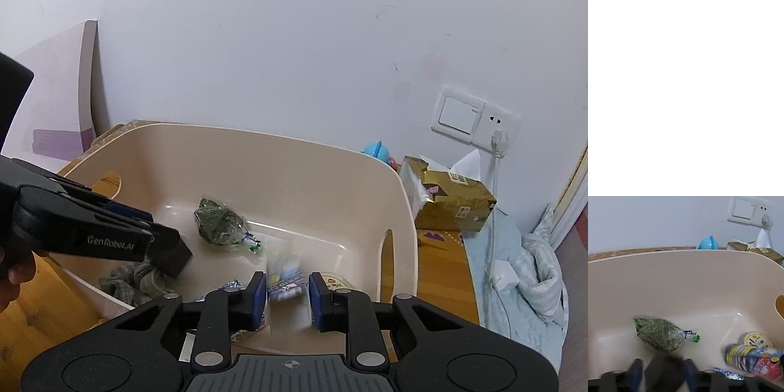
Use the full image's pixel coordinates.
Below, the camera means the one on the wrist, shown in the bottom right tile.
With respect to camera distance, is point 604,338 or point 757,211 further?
point 757,211

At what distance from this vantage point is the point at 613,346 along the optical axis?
0.231 m

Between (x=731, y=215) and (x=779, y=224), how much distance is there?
0.705 feet

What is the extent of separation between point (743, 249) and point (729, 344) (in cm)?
22.5

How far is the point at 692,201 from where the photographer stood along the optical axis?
1.392 feet

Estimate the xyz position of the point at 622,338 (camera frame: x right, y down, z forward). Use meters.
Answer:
(-0.087, 0.060, 0.242)

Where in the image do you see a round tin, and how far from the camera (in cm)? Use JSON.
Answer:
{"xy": [755, 341], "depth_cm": 25.7}

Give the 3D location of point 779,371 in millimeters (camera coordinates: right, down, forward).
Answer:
(100, 76, 165)

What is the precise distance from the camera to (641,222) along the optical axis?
1.356 feet

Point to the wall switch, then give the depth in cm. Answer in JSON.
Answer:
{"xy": [744, 208], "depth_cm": 47.8}

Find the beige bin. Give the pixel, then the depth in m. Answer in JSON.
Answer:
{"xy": [619, 272], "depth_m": 0.197}

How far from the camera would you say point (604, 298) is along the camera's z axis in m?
0.209

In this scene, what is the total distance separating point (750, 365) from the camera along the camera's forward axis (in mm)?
195

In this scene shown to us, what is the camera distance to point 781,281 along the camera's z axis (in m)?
0.248

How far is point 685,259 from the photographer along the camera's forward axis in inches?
8.82

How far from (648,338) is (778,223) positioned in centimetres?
58.7

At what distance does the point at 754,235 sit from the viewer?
1.837ft

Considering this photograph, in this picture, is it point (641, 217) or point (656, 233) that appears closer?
point (641, 217)

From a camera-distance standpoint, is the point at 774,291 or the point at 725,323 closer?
the point at 774,291

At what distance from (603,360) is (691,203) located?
398mm

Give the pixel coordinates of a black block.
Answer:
[663, 376]
